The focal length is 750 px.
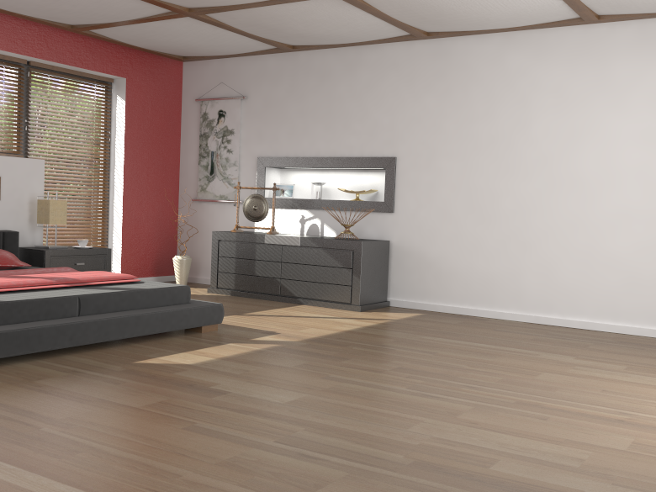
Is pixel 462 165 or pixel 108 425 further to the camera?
pixel 462 165

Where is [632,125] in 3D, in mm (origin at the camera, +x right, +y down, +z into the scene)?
(2342, -924, 5703)

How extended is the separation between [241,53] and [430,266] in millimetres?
2828

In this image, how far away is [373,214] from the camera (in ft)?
22.8

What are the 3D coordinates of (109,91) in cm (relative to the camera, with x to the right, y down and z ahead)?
(-223, -158, 765)

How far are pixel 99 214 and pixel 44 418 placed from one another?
4966mm

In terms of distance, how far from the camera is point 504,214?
20.6ft

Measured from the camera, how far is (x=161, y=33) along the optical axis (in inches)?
258

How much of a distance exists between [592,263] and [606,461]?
11.3 ft

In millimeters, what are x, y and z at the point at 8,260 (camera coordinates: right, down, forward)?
(-2397, 108, 5636)

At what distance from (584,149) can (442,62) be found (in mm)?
1483

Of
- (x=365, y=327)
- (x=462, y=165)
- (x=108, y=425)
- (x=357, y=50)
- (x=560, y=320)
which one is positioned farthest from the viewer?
(x=357, y=50)

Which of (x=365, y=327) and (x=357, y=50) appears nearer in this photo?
(x=365, y=327)

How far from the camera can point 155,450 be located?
260 cm

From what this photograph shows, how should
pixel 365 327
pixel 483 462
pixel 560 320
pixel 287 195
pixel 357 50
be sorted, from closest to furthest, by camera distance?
pixel 483 462
pixel 365 327
pixel 560 320
pixel 357 50
pixel 287 195

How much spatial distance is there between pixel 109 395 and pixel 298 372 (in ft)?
3.33

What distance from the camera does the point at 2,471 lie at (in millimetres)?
2344

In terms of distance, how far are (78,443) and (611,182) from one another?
4.58 metres

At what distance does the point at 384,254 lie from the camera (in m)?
6.73

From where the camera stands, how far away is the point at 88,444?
104 inches

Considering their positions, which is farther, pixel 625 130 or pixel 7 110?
pixel 7 110

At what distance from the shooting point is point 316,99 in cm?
728

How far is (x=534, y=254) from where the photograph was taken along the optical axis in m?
6.14
